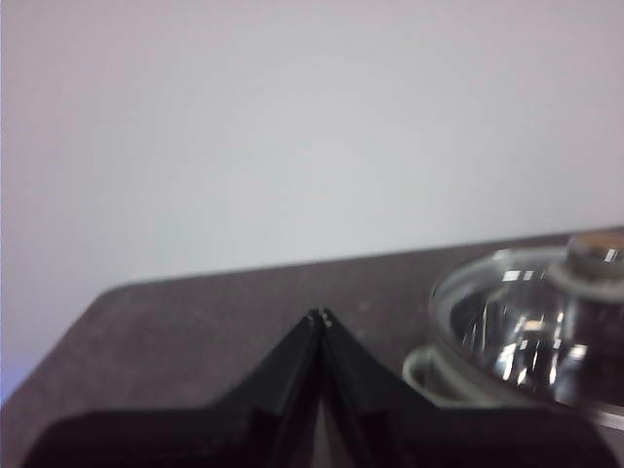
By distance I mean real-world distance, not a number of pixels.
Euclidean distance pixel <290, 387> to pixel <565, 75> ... 86.2 centimeters
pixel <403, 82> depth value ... 74.7 centimeters
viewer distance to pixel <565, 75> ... 76.8 centimeters
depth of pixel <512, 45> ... 74.0 centimeters
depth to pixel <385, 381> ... 8.8 centimeters
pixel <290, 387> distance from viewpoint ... 8.6 centimeters
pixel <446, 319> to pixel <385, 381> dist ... 27.5 centimeters
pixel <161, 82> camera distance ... 71.2 centimeters
